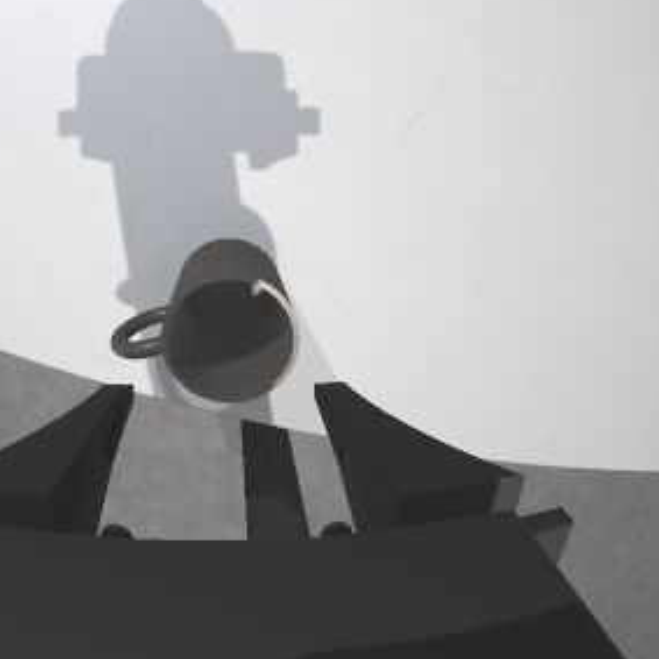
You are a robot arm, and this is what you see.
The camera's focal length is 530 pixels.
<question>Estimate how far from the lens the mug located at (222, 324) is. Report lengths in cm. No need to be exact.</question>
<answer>35 cm, roughly.</answer>
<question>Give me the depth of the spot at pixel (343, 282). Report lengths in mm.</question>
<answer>It's 364 mm away.</answer>
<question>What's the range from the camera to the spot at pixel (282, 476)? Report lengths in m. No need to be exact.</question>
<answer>Close to 0.83 m.</answer>
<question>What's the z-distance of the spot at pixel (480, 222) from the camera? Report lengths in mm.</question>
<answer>Around 369 mm.</answer>
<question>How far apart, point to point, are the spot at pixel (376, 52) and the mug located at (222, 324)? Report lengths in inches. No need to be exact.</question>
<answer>About 8 in, straight-line.</answer>
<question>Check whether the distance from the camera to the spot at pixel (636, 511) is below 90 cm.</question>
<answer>Nope</answer>
